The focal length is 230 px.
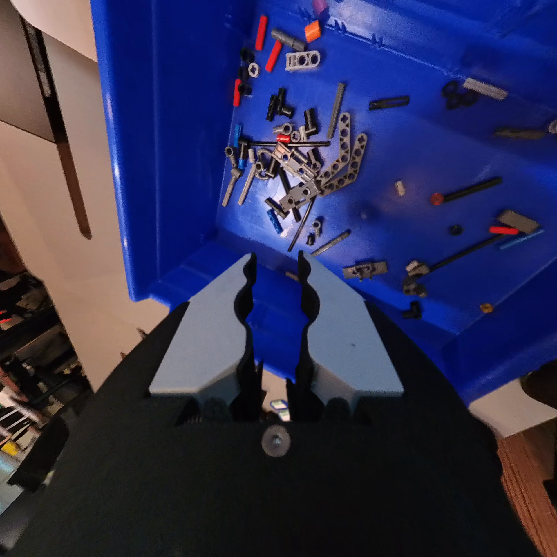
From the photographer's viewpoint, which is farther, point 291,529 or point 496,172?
point 496,172

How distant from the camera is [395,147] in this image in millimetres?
163

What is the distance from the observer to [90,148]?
24.7 centimetres

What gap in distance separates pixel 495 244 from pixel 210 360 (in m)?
0.215

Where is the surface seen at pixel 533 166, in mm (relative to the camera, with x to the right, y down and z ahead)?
(159, -70, 145)

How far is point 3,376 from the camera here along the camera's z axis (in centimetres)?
156.4

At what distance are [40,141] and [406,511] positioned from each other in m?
0.415

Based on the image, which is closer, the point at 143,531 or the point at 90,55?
the point at 143,531

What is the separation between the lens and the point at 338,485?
4.3 centimetres

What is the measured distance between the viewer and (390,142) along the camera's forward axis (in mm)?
163

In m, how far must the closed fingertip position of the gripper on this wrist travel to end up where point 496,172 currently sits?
0.152

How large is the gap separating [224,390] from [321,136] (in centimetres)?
18.0

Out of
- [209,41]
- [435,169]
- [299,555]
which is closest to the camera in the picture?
[299,555]

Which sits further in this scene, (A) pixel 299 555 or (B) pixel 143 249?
(B) pixel 143 249

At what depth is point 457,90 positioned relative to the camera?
0.138m

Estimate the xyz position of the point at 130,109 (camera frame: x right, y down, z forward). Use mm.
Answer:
(-73, -84, 116)

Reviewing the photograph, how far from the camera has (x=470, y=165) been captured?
0.155 m

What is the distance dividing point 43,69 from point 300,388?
35.7cm

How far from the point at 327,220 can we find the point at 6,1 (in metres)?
0.325

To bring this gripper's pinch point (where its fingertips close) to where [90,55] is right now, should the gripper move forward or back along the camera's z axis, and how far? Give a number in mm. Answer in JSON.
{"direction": "forward", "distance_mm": 43}

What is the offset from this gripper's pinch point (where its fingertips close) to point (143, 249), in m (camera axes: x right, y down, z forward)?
(-0.097, -0.006, 0.016)

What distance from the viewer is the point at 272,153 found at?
0.601ft

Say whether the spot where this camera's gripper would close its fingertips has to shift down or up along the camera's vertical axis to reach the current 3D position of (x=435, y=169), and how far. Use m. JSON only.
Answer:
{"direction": "up", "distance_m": 0.060}

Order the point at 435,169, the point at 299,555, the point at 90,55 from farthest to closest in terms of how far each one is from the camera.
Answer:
the point at 90,55 > the point at 435,169 > the point at 299,555

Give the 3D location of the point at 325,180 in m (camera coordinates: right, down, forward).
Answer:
(0.036, -0.076, 0.181)

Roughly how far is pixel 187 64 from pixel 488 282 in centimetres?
25.9

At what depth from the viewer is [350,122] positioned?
16.4 cm
